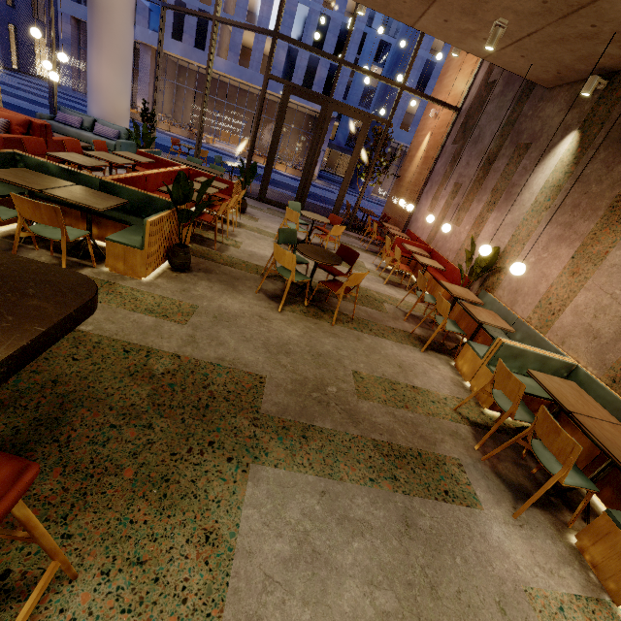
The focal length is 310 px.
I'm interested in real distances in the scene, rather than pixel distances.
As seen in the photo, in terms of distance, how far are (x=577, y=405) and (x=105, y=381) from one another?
4.40m

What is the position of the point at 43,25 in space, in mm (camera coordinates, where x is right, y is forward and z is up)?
(-27442, 31875, 29235)

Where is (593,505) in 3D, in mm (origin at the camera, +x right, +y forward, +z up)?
(2802, 3076, -1927)

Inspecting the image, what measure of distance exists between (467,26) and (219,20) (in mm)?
8029

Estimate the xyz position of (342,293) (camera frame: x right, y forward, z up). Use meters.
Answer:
(0.45, 4.47, 0.24)

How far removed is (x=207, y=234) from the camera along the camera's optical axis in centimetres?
632

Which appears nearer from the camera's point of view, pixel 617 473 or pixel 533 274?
pixel 617 473

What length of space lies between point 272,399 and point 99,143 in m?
7.28

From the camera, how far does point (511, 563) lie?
89.7 inches

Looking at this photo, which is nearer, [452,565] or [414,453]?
[452,565]

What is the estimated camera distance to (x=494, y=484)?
289cm

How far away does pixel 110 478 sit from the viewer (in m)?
1.92

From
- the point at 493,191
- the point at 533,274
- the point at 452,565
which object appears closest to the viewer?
the point at 452,565

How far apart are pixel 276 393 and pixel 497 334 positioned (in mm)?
4180

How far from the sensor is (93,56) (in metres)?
9.43

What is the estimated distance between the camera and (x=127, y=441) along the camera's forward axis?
215 centimetres

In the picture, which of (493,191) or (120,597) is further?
(493,191)

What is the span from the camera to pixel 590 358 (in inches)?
159

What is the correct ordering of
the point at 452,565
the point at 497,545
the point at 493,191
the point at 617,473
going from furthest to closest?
the point at 493,191 > the point at 617,473 > the point at 497,545 > the point at 452,565

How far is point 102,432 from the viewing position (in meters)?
2.16

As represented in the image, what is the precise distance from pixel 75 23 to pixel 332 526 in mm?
43624

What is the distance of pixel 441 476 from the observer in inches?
109

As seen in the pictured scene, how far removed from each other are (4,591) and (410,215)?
39.4ft
